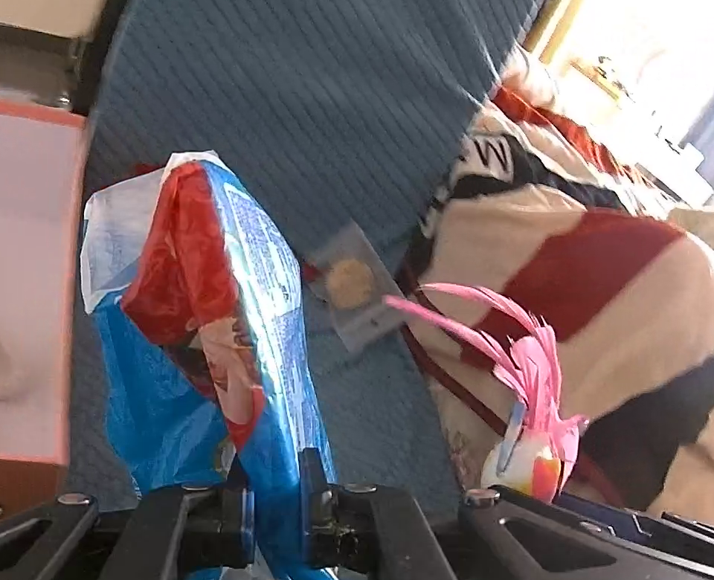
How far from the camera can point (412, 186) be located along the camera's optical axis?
1.892 feet

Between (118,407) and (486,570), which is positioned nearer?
(486,570)

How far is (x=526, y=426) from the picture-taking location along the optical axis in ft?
0.682

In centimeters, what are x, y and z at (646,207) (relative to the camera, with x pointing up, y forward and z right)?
(16.8, 99.2, 57.8)

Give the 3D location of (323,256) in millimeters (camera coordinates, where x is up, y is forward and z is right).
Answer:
(35, 582, -34)

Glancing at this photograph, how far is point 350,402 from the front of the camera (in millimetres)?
503

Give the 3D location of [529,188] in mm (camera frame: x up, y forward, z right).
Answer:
(108, 564, 183)

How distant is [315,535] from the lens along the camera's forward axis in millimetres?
96

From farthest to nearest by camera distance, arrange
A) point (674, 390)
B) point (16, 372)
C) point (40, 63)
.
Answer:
point (40, 63), point (674, 390), point (16, 372)

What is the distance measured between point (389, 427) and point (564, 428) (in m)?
0.311

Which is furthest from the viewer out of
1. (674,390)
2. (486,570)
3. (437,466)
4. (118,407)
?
(437,466)

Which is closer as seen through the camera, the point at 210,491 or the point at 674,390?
the point at 210,491

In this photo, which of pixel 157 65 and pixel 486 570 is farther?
pixel 157 65

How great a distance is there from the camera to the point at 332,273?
0.578 meters

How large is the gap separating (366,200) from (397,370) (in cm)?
17.7

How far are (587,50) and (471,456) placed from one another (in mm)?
2450

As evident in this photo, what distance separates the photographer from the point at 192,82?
1.423 feet

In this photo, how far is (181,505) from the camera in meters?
0.088

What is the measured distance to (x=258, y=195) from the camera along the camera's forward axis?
52.2 centimetres

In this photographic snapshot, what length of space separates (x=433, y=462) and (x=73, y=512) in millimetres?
450

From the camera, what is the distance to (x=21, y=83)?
139.6 cm

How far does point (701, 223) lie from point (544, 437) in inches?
28.33

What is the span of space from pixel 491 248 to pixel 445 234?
0.060 metres
